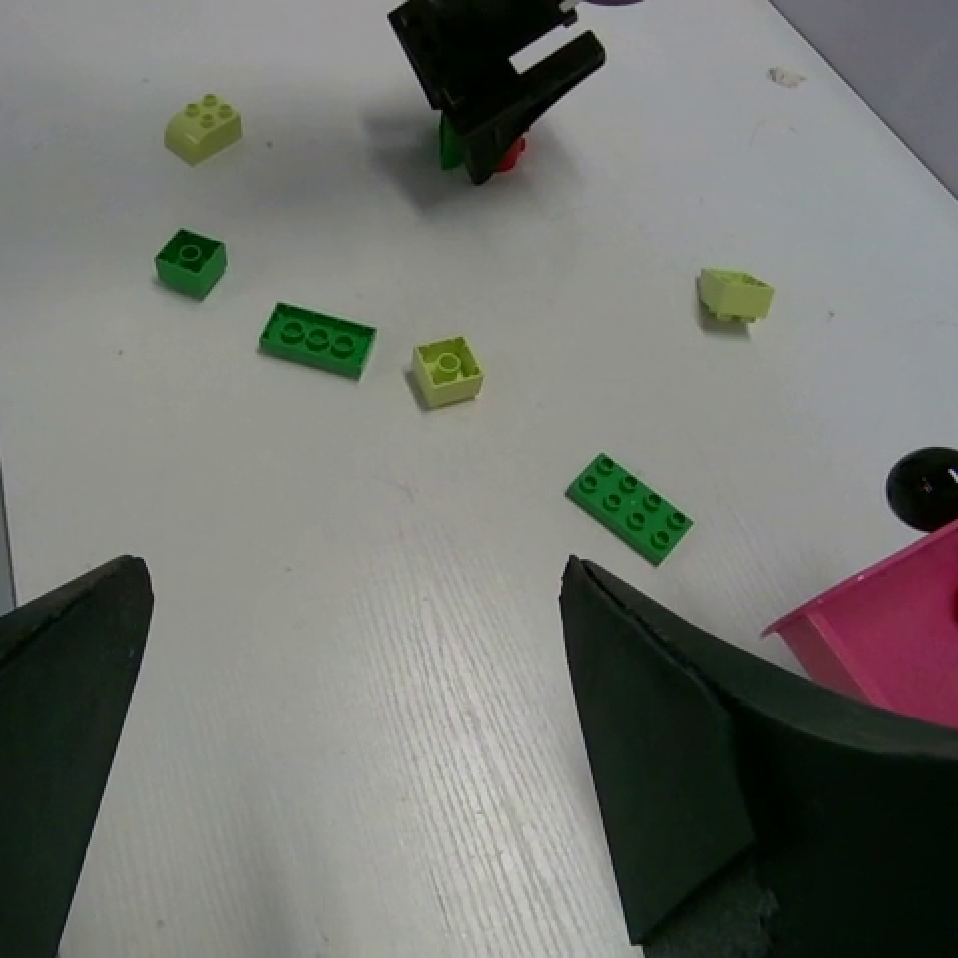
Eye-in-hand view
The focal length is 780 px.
(1) What depth does the camera see the round dark knob located at column 935, row 487 at? A rough figure will do.
Solution: 27 centimetres
(2) In this wrist-cam shot, is the round dark knob located at column 935, row 487 on the left or the right side of the fingers?
Solution: Right
(3) How far should you strafe to line up with the green brick located at column 607, row 489? A rough figure will do.
Solution: Right by 13 centimetres
(4) Question for the scene: gripper goes 9 centimetres ahead in its facing direction — is the green brick located at column 607, row 489 still beyond it?
Solution: Yes
